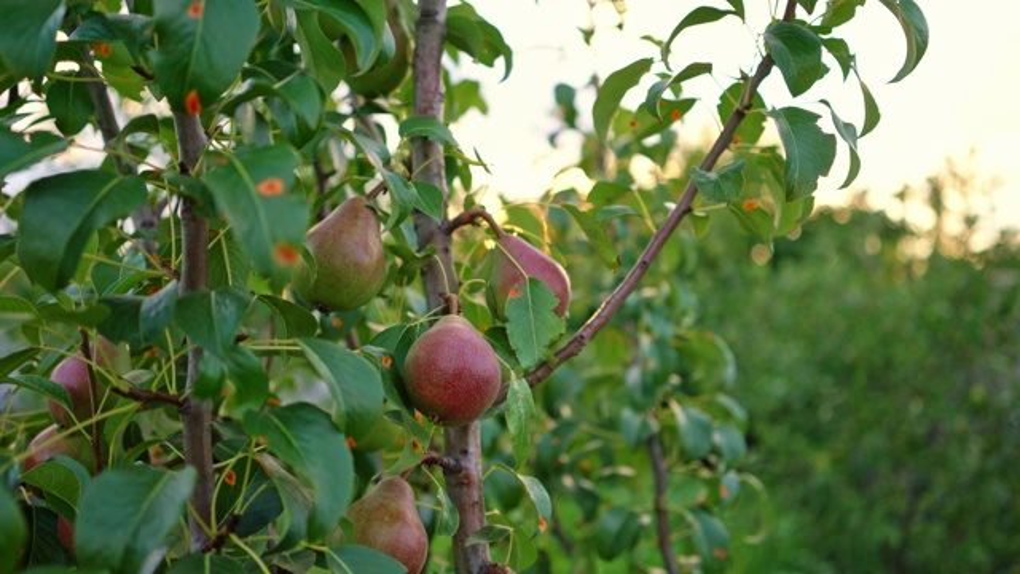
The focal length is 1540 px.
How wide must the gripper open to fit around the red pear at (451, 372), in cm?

7.1 cm

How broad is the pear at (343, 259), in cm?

6.6 cm

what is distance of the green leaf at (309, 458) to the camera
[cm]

94.4 cm

